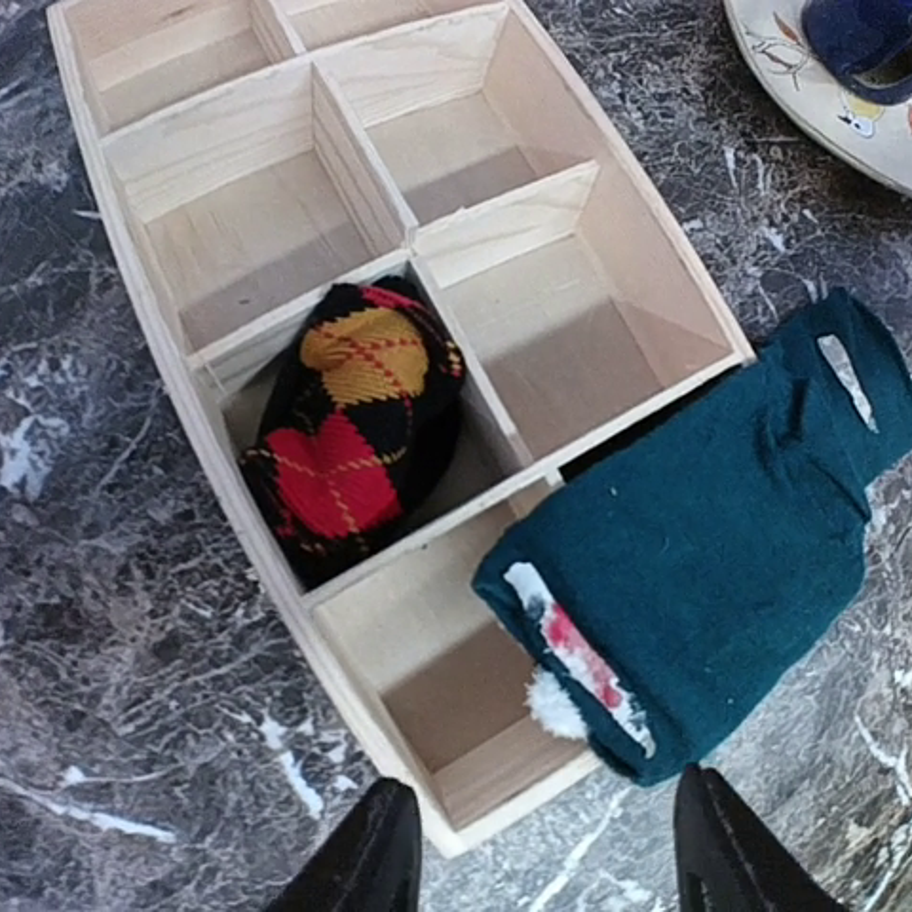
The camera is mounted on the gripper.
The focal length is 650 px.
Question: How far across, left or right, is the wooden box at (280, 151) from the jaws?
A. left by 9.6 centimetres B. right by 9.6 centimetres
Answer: A

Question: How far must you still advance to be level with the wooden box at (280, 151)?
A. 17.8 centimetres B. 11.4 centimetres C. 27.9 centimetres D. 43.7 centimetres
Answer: A

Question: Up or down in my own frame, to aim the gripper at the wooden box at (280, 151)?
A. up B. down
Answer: A

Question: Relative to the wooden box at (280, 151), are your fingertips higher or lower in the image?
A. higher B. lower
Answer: B

